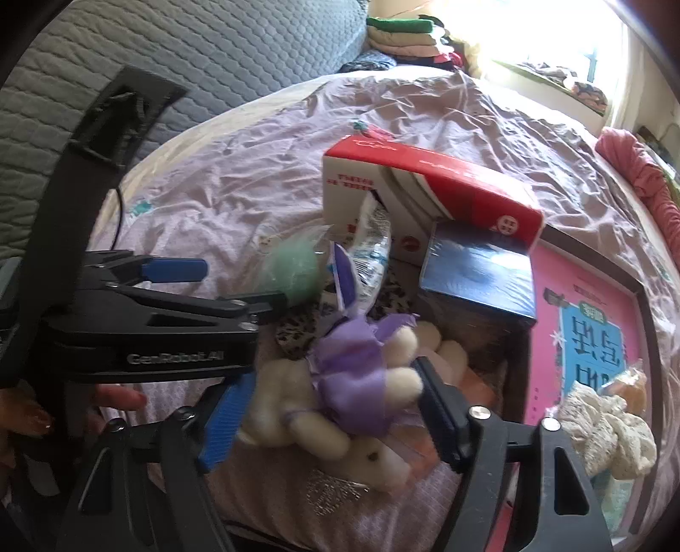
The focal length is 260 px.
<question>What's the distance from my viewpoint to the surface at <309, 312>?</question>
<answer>0.183 metres</answer>
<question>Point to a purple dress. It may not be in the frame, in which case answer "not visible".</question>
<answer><357, 391></answer>
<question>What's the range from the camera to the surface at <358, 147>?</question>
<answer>0.193 metres</answer>
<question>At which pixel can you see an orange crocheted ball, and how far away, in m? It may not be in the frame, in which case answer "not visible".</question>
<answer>not visible</answer>
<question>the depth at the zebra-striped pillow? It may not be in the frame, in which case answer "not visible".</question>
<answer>not visible</answer>
